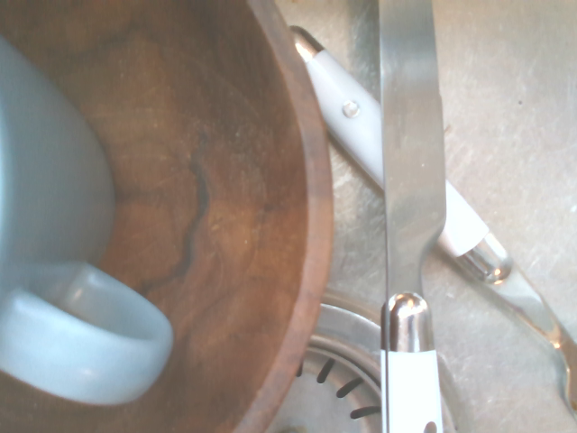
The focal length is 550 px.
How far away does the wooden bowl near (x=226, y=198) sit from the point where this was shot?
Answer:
16.5 centimeters
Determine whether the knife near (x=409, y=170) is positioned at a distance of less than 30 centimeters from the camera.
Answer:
yes
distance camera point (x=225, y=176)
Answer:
16.5 centimeters
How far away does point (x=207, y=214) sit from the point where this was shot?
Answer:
16.7 centimeters
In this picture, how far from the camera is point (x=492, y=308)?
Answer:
17.6 centimeters
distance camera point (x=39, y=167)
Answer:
9.8 centimeters
